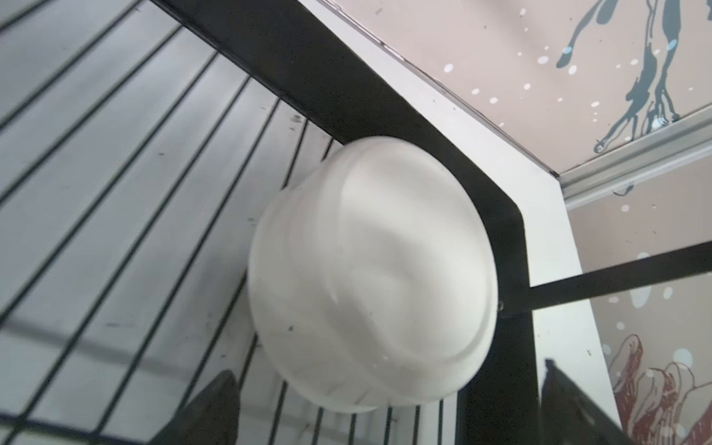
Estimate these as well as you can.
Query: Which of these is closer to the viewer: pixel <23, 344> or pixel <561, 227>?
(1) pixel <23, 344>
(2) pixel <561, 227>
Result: (1) pixel <23, 344>
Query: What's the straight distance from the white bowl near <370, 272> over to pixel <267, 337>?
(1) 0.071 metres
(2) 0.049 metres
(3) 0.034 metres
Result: (2) 0.049 metres
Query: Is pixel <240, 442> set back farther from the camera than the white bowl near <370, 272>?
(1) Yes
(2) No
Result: (1) Yes
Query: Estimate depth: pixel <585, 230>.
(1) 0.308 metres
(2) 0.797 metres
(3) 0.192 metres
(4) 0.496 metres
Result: (4) 0.496 metres
